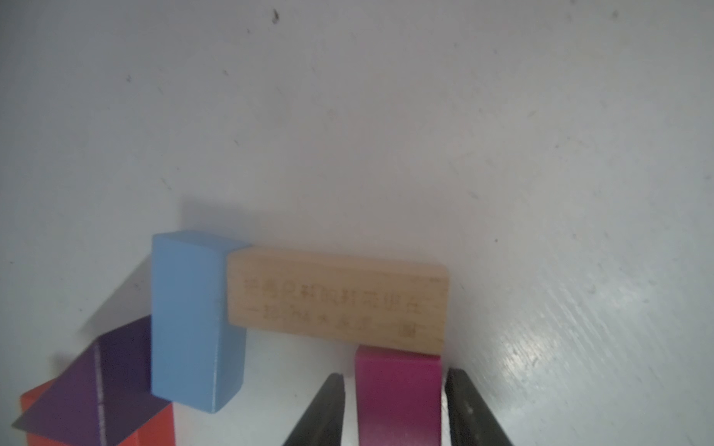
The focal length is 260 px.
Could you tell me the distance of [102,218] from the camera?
0.109 metres

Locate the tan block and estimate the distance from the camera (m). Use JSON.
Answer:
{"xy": [336, 301], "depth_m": 0.077}

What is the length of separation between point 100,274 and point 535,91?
174mm

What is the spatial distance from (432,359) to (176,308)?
8.3 centimetres

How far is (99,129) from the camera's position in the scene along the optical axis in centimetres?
10.4

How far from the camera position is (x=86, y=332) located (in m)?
0.118

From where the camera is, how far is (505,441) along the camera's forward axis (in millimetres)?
61

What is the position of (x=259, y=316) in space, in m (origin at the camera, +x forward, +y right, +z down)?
(0.083, -0.031, 0.028)

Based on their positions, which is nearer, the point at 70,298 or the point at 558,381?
the point at 558,381

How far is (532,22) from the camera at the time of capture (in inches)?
2.82

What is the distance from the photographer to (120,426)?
3.51 inches

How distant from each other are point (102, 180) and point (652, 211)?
19.0 cm

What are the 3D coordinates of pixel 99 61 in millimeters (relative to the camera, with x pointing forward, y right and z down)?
(100, -95, -55)

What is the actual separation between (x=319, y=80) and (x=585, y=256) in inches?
3.84

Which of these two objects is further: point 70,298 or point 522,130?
point 70,298

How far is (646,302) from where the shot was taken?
75 mm

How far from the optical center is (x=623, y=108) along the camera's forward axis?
0.229 feet
